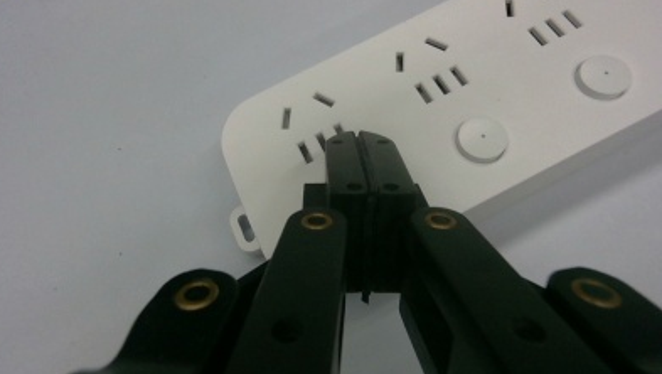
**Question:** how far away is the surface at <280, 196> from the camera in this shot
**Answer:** 4.4 inches

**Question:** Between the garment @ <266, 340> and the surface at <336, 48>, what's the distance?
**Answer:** I can't spot any garment.

